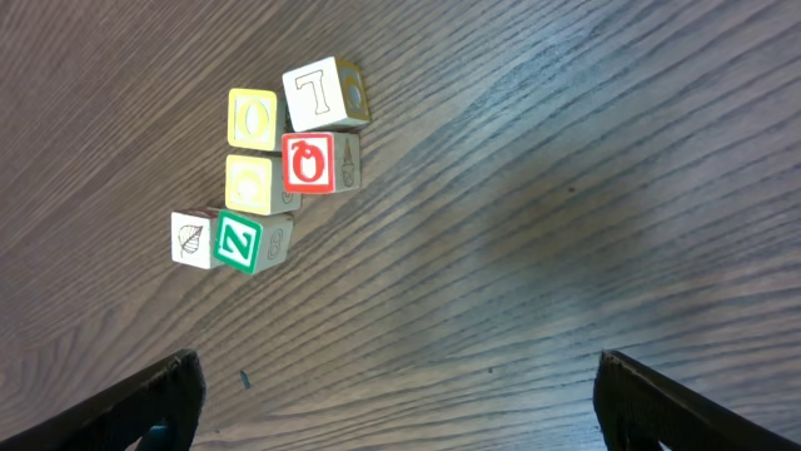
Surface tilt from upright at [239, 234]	89°
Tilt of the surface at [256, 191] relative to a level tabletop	0°
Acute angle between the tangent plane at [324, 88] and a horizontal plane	1°
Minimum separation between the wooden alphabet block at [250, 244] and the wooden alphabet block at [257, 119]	3.6 cm
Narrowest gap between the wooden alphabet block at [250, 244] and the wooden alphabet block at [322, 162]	2.5 cm
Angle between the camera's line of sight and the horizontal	68°
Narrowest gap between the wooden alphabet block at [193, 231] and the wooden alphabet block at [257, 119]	4.5 cm
